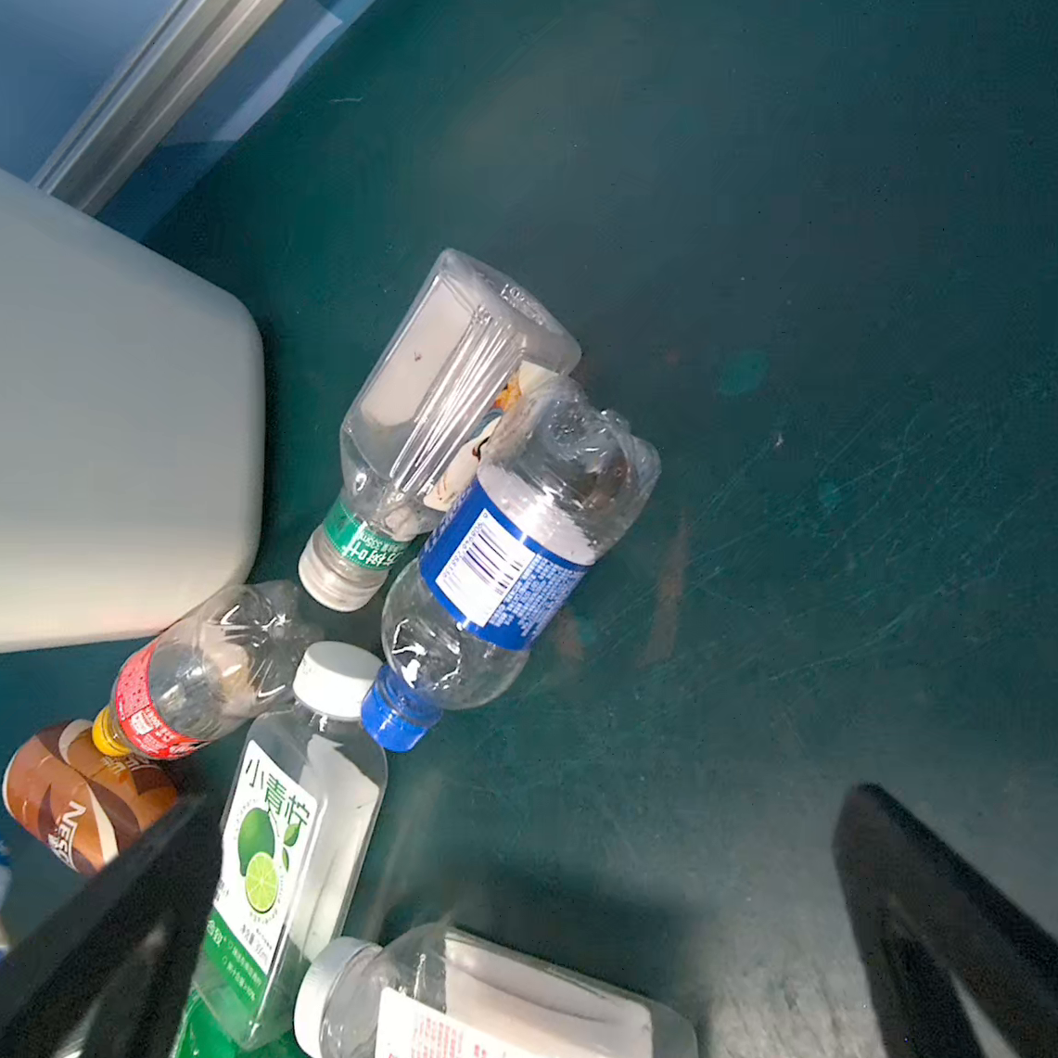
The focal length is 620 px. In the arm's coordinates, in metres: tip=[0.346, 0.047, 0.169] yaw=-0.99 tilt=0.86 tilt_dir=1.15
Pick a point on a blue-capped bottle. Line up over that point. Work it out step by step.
Blue-capped bottle: pixel (568, 473)
Where the gripper would land: (736, 706)
Offset right in the picture ≈ -0.035 m
Offset up in the picture ≈ 0.073 m
Picture right, in the arm's axes = (cos(yaw), sin(yaw)) = (cos(-0.99), sin(-0.99)) = (0.549, -0.836)
Picture up, in the arm's axes = (-sin(yaw), cos(yaw)) = (0.836, 0.549)
Move = offset right · picture right + offset up · picture up = -0.035 · (0.549, -0.836) + 0.073 · (0.836, 0.549) = (0.042, 0.069) m
Target = tip + move = (0.346, 0.047) + (0.042, 0.069) = (0.388, 0.116) m
Length of the move = √(0.042² + 0.069²) = 0.081 m
Lined up to begin with (within 0.02 m)? 0.081 ≥ 0.02, so no
